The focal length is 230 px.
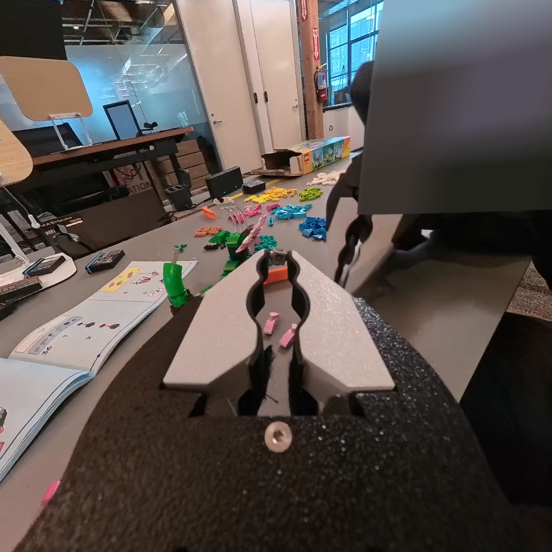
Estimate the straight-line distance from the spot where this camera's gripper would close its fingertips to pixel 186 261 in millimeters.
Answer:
257

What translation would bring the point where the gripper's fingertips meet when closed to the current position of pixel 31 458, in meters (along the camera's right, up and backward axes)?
(-0.171, -0.142, -0.010)

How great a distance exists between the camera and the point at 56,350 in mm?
238

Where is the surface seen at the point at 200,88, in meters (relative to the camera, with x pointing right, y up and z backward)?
(-1.127, 2.816, -3.471)

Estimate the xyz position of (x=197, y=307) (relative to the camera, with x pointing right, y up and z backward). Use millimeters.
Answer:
(-30, -12, -90)

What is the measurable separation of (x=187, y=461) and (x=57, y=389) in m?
0.222

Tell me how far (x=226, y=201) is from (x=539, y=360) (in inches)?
15.14

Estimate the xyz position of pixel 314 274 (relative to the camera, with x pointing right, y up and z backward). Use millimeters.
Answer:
(19, 1, -110)

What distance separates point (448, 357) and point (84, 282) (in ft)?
1.574

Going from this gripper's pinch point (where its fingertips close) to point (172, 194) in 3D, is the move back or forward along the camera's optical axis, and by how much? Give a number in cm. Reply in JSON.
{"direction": "forward", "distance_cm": 45.0}

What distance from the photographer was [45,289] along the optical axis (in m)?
0.373

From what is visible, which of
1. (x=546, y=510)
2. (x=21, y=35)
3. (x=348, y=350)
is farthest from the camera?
(x=21, y=35)

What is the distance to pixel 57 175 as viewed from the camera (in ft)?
4.320

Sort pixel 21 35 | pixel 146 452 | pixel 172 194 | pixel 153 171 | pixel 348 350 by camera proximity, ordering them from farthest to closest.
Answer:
pixel 153 171 > pixel 21 35 > pixel 172 194 > pixel 348 350 > pixel 146 452

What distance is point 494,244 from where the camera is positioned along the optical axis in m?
0.257

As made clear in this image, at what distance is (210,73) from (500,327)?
4.746 metres

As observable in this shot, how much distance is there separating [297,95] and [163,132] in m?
4.361

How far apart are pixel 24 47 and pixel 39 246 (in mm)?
1763

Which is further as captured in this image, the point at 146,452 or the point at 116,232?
the point at 116,232

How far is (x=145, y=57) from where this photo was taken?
10.074ft

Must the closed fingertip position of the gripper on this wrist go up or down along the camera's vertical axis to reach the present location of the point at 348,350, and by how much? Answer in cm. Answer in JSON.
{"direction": "down", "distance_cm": 3.9}

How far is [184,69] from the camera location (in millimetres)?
3374

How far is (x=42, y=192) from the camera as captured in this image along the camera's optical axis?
1.820m

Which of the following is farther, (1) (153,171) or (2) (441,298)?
(1) (153,171)

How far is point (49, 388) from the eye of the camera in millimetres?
191

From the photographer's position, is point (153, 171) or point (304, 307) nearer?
point (304, 307)

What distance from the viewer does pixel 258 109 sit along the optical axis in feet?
13.739
